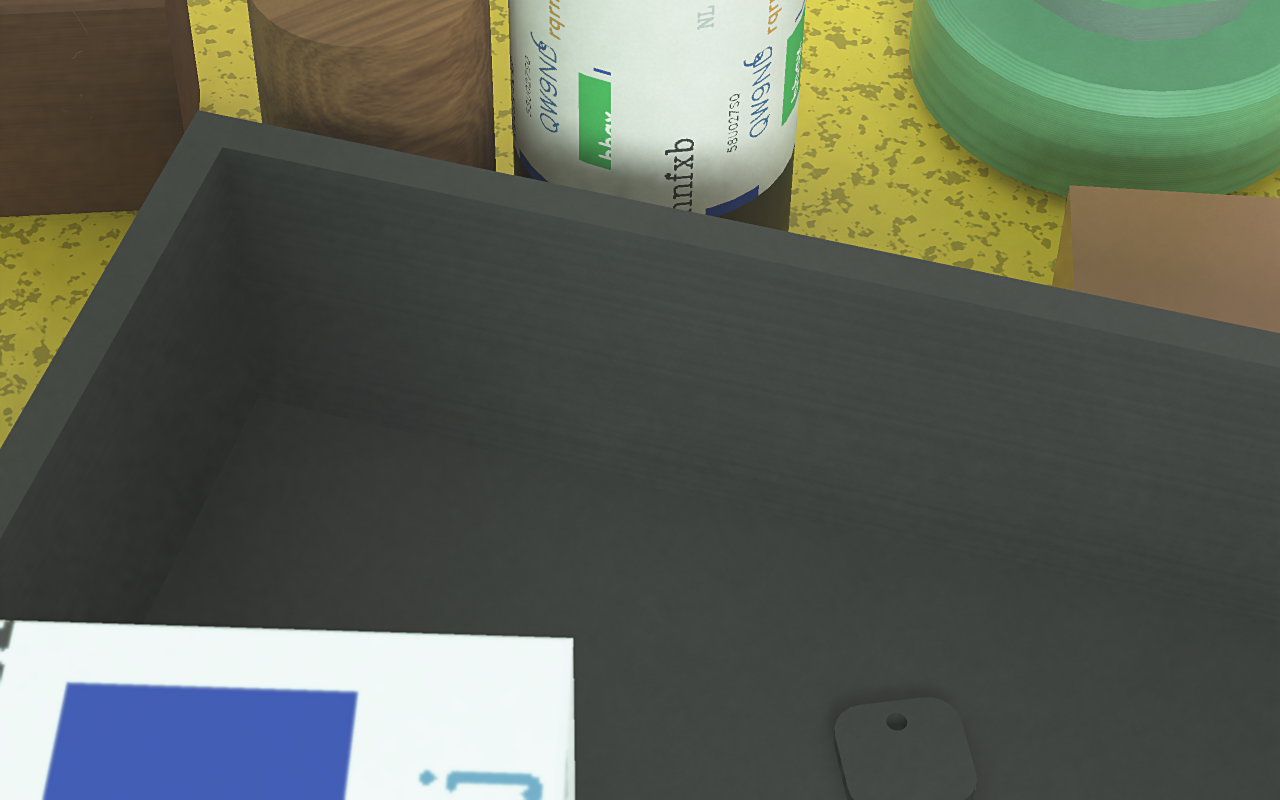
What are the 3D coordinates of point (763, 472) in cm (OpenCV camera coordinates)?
(2.5, 1.5, 54.6)

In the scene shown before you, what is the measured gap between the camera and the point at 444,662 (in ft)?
0.832

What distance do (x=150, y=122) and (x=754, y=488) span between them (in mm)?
158

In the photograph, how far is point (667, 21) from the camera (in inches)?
20.35

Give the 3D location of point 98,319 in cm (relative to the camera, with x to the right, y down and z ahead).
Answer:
(-9.7, -1.4, 49.0)

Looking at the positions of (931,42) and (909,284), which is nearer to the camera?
(909,284)

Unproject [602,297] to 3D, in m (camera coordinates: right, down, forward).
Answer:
(-0.007, -0.020, 0.521)

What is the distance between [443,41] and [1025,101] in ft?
0.469

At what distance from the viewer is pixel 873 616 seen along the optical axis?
53.8cm

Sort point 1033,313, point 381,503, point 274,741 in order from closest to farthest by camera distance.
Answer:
point 274,741
point 1033,313
point 381,503

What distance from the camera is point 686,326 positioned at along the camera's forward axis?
0.521 metres

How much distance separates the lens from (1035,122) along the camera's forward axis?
605mm

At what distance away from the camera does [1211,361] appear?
19.25 inches

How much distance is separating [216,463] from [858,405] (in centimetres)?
13.3

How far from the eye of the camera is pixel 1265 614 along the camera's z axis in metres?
0.535

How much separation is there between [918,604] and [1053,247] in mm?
110

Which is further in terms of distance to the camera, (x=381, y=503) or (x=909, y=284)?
(x=381, y=503)

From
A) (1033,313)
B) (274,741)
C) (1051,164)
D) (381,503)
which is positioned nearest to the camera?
(274,741)

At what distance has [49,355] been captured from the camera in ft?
1.922

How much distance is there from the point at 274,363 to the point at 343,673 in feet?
1.040

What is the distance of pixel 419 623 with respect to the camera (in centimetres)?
53.5

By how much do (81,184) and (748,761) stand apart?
207mm

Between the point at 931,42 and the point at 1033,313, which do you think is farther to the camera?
the point at 931,42
